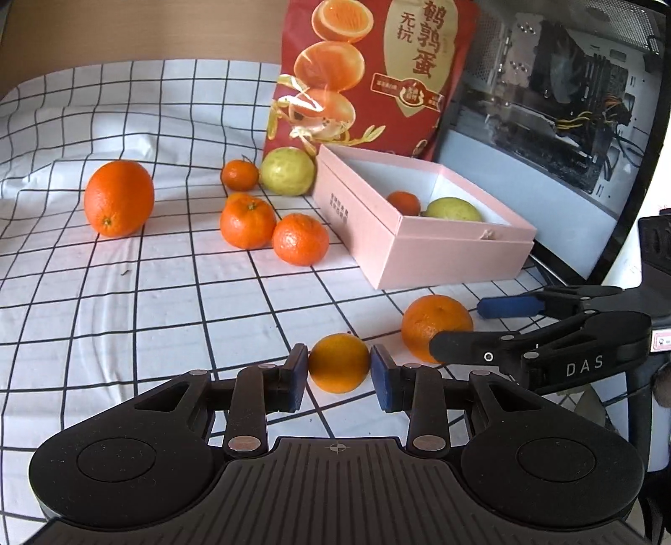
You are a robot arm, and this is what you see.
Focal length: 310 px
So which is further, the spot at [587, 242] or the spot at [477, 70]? The spot at [477, 70] is more distant.
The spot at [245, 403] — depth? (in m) Roughly 0.075 meters.
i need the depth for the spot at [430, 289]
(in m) Around 0.277 meters.
